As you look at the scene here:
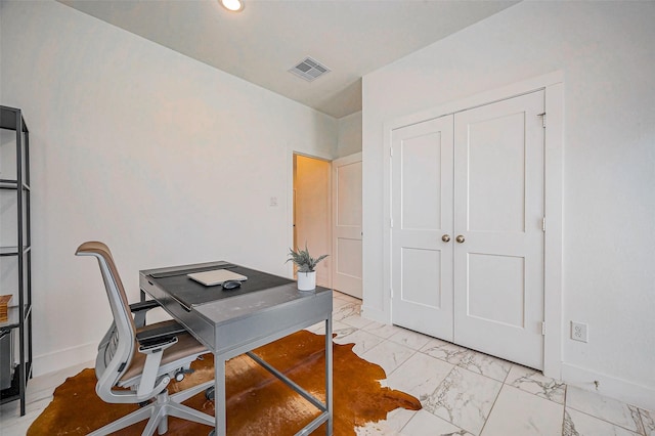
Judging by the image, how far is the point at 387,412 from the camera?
156 cm

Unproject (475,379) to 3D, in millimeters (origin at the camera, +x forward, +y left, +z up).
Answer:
(1892, -1050, -1145)

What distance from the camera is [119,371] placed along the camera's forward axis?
3.64 ft

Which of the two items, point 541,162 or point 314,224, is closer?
point 541,162

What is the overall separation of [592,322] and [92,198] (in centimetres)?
379

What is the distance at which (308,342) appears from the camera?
8.20ft

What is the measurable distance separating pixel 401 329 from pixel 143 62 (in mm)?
3546

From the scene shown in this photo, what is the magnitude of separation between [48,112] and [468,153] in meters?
3.34

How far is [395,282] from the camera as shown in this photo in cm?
280

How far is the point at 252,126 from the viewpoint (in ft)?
10.5

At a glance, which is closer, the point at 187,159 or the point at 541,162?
the point at 541,162

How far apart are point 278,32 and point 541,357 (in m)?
3.34

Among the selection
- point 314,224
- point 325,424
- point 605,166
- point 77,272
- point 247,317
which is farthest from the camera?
point 314,224

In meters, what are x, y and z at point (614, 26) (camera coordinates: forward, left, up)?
(1.70, -1.83, 1.22)

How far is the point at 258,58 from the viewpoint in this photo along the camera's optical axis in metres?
2.71

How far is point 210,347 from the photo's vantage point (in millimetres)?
1016

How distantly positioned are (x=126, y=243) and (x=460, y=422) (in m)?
2.77

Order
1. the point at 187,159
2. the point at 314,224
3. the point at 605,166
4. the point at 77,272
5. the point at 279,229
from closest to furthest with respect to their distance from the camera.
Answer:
the point at 605,166 → the point at 77,272 → the point at 187,159 → the point at 279,229 → the point at 314,224

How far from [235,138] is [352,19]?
1.68m

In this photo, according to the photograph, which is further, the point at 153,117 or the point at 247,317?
the point at 153,117

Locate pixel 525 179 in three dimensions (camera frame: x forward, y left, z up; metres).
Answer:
(2.03, -1.51, 0.29)

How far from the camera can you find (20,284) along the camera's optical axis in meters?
1.49

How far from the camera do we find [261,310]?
1.12 m
